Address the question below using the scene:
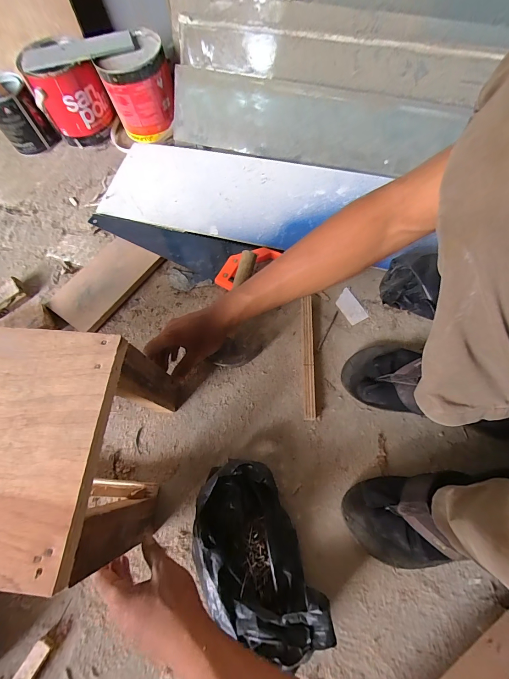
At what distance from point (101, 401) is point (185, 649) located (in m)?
0.228

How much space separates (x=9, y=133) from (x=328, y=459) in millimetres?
957

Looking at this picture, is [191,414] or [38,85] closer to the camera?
[191,414]

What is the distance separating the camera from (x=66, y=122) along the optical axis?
2.227 feet

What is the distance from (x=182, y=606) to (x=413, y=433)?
38.9 cm

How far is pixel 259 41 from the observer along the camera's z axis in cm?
60.8

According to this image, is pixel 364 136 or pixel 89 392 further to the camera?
pixel 364 136

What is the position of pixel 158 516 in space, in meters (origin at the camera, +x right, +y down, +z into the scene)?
(-0.141, 0.260, 0.443)

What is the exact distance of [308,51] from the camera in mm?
606

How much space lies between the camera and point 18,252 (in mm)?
626

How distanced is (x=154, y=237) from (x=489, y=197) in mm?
575

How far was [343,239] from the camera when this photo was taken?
1.162 ft

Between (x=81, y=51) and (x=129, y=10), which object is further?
(x=129, y=10)

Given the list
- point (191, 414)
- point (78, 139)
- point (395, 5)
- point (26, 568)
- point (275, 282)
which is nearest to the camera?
point (26, 568)

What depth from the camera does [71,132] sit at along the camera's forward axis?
700 millimetres

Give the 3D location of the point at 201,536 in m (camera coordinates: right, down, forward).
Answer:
(-0.070, 0.260, 0.398)

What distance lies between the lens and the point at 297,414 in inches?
19.53

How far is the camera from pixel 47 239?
640mm

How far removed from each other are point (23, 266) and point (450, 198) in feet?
2.401

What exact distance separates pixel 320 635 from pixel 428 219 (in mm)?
464

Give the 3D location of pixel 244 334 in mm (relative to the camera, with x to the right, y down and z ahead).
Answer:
(-19, -9, 550)

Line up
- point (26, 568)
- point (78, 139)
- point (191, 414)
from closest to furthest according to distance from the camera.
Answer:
1. point (26, 568)
2. point (191, 414)
3. point (78, 139)

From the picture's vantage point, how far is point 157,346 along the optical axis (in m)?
0.421
